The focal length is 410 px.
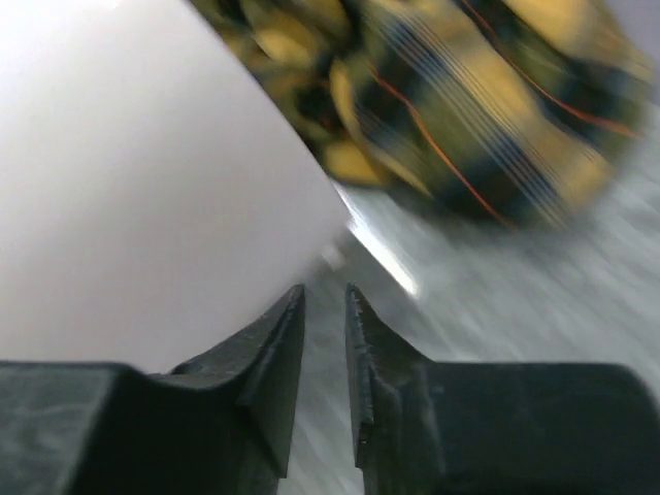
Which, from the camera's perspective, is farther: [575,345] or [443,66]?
[575,345]

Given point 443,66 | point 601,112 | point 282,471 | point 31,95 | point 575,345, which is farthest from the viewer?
point 601,112

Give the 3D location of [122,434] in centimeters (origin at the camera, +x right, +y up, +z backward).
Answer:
(-1.9, -1.6, -3.5)

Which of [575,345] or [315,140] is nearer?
[575,345]

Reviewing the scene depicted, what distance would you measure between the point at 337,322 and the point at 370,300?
3.1 cm

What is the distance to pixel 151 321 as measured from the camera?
0.497 ft

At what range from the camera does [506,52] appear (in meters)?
0.303

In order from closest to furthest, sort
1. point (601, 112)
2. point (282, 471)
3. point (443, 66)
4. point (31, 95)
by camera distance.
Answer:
point (282, 471), point (31, 95), point (443, 66), point (601, 112)

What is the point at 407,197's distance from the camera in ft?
1.090

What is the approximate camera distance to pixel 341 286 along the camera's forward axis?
32.7cm

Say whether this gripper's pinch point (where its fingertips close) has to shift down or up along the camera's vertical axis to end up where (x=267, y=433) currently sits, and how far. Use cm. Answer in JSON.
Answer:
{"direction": "down", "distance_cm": 1.9}

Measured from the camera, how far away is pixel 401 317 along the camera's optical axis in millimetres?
306

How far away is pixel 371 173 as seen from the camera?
0.324m

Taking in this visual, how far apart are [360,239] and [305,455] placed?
6.64 inches

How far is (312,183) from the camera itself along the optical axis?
0.532 feet

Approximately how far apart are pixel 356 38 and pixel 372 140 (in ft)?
0.283

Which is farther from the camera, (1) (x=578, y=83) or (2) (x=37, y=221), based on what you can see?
(1) (x=578, y=83)

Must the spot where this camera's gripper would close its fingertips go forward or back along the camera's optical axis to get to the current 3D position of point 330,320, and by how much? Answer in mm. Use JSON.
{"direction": "forward", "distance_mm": 172}

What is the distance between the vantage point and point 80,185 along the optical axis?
13.0cm

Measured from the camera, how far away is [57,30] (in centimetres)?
12.1

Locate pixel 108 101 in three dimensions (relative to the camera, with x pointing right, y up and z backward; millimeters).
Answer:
(-73, 46, -128)

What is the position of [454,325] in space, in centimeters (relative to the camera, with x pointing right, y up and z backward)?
(8.4, -5.8, -29.3)

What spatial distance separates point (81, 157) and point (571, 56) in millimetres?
313

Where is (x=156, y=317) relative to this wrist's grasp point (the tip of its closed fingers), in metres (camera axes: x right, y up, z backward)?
(-0.063, -0.008, -0.003)

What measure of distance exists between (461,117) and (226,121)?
157mm

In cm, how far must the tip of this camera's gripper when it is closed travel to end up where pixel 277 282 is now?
3.1

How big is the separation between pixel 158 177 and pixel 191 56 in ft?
0.136
